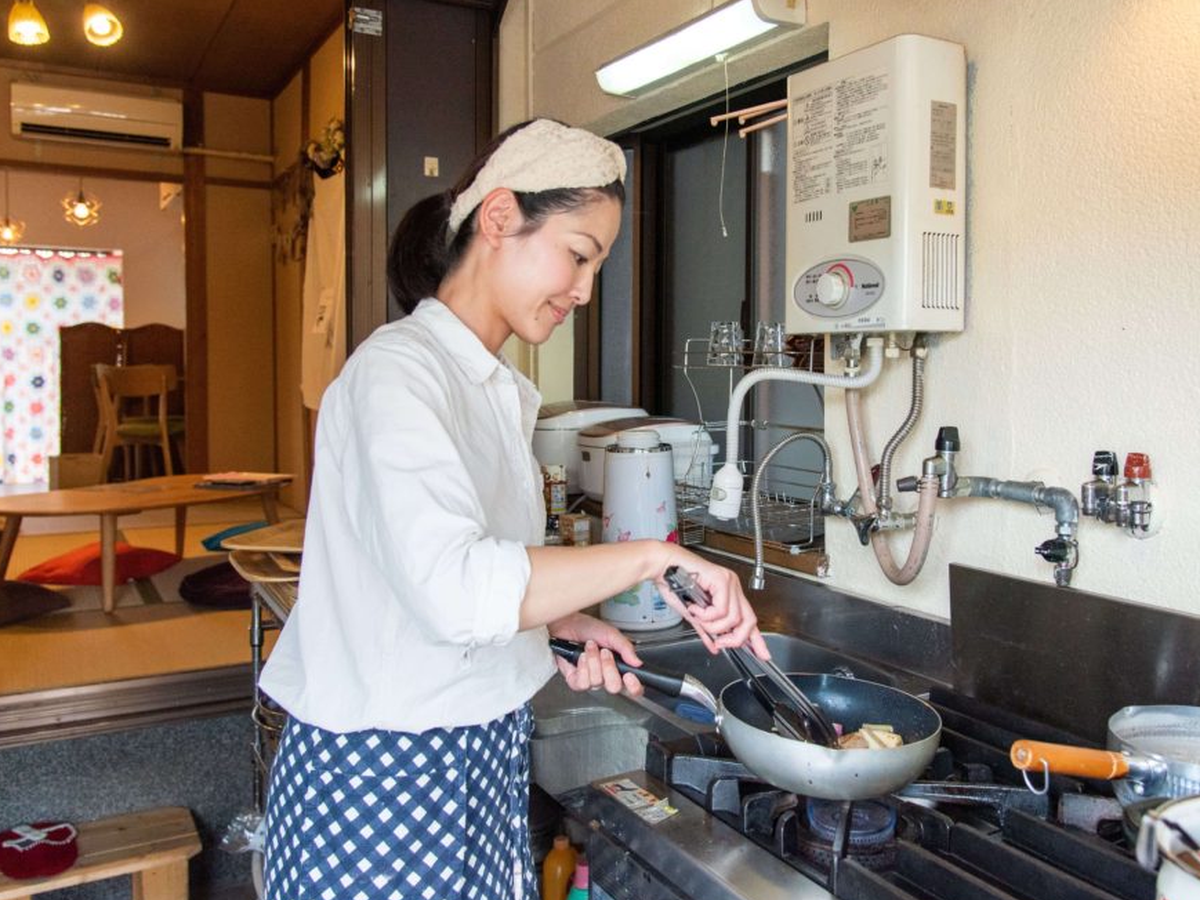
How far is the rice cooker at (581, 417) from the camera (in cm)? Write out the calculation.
Edge pixels: (644, 410), (571, 488)
Real size: about 25.7 cm
Apparent size = sqrt((644 - 571)^2 + (488 - 410)^2) = 107 px
Focal length: about 1090 px
Distance = focal length * real size / apparent size = 1090 * 25.7 / 107 = 261.8 cm
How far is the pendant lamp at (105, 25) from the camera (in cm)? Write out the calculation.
Edge pixels: (101, 3), (101, 48)
Real size: about 17.9 cm
Apparent size = 48 - 3 = 45 px
Distance = focal length * real size / apparent size = 1090 * 17.9 / 45 = 433.6 cm
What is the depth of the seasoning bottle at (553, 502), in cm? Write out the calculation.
Edge pixels: (553, 465), (559, 540)
Real size: about 17.5 cm
Apparent size = sqrt((559 - 553)^2 + (540 - 465)^2) = 75 px
Distance = focal length * real size / apparent size = 1090 * 17.5 / 75 = 254.3 cm
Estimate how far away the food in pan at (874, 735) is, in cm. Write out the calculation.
Edge pixels: (839, 739), (902, 739)
Real size: about 7.5 cm
Apparent size = 902 - 839 = 63 px
Distance = focal length * real size / apparent size = 1090 * 7.5 / 63 = 129.8 cm
